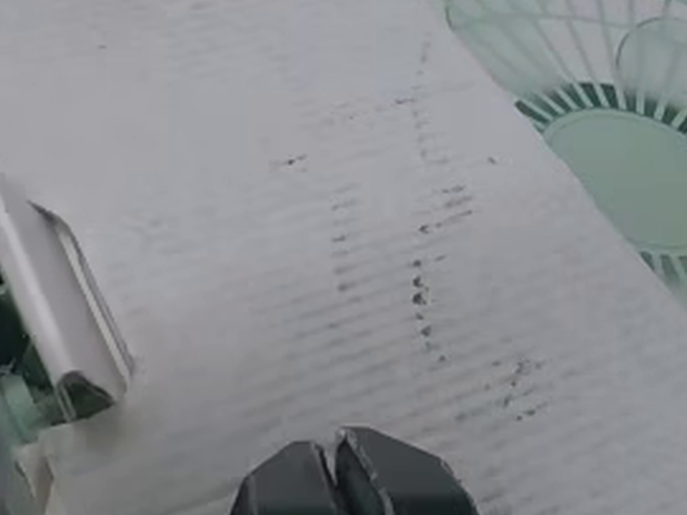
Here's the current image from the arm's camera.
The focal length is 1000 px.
Query: Please tell me the depth of pixel x=178, y=227 as seen from the camera. Report lengths in cm. Tell me briefly.
Result: About 12.2 centimeters.
Query: Please tell me the depth of pixel x=632, y=1 as seen from the camera. Report lengths in cm. Tell me briefly.
Result: About 18.6 centimeters.
Query: Please tell me the depth of pixel x=199, y=123 as seen from the camera. Report lengths in cm. Tell me briefly.
Result: About 13.4 centimeters.
